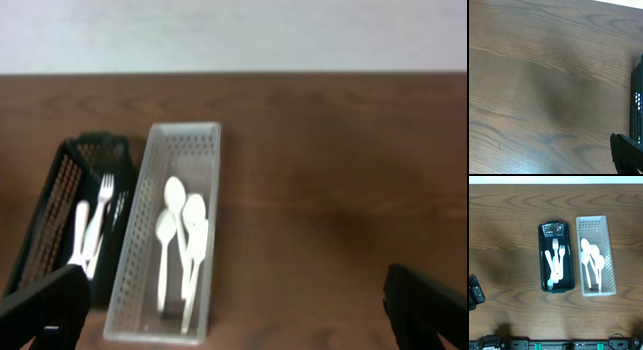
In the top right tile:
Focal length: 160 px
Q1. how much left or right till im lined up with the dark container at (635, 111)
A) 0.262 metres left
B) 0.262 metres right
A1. B

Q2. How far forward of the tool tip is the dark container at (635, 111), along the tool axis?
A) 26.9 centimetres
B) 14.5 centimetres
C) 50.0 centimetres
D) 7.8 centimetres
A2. A

